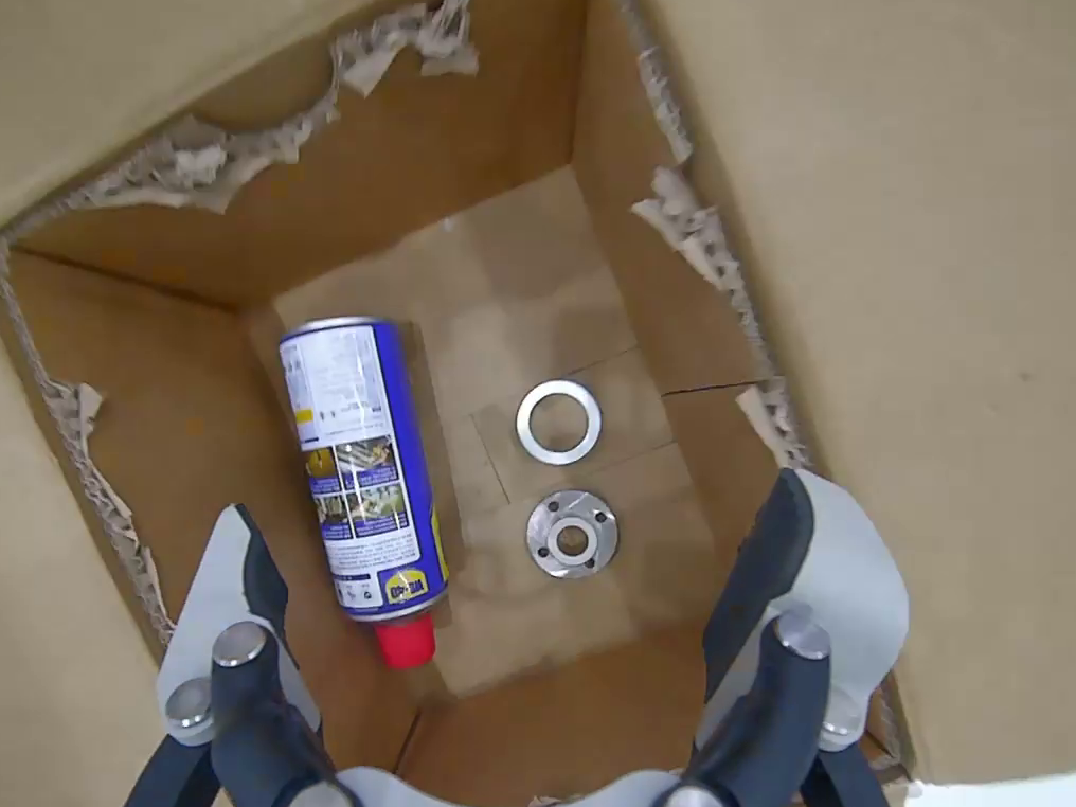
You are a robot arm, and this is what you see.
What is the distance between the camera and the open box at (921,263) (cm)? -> Somewhere near 13.4 centimetres.
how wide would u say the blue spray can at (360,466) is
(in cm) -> About 6.0 centimetres, judging by the image.
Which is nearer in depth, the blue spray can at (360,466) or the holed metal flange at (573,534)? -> That's the blue spray can.
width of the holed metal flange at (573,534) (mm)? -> 57 millimetres, roughly.
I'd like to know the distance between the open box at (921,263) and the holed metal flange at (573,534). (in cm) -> They're about 23.0 centimetres apart.
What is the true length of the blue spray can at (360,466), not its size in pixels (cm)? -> 19.4 centimetres or so.
